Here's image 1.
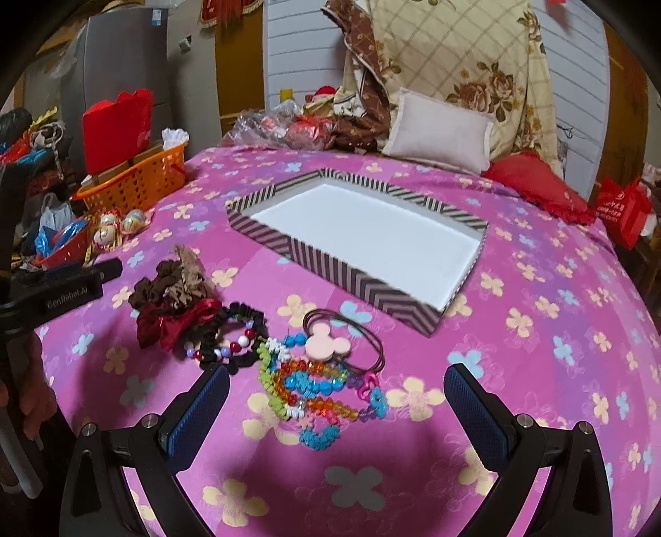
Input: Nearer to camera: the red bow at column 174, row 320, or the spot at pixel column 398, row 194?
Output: red bow at column 174, row 320
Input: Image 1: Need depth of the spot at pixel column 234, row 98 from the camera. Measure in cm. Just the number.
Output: 104.9
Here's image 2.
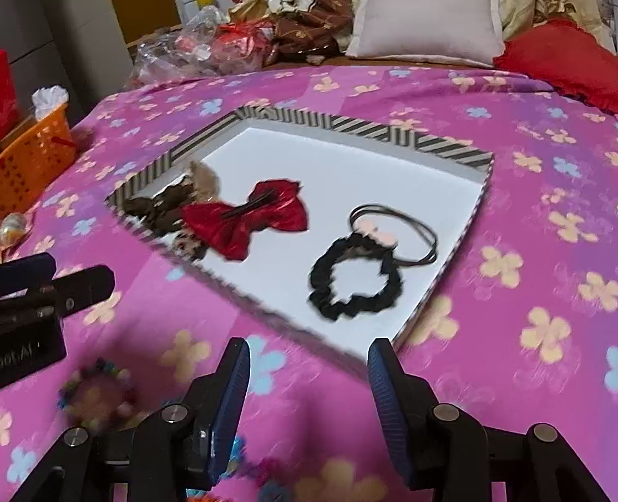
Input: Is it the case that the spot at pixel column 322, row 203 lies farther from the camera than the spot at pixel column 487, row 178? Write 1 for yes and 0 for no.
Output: 1
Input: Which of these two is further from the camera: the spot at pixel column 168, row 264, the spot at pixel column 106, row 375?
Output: spot at pixel column 168, row 264
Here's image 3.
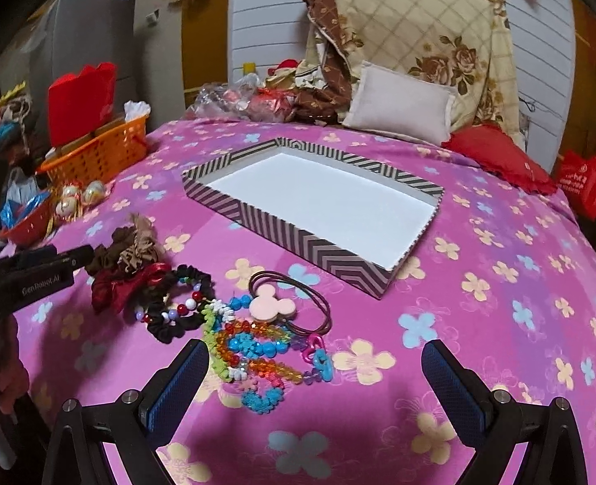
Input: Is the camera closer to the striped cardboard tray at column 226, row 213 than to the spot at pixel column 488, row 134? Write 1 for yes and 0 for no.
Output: 1
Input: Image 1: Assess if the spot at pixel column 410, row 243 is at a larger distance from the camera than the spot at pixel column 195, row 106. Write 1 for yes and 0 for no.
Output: 0
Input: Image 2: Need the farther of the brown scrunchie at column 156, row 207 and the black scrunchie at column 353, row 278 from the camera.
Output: brown scrunchie
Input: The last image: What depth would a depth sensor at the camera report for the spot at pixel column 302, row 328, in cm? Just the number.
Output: 18.0
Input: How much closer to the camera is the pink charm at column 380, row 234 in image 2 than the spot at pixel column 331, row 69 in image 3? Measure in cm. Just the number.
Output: 58.4
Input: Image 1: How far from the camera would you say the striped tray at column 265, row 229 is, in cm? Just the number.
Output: 29.8
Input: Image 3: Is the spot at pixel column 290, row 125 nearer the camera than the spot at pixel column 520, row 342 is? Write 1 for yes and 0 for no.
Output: 0
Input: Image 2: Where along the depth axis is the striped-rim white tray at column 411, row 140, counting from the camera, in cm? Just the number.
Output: 31.3
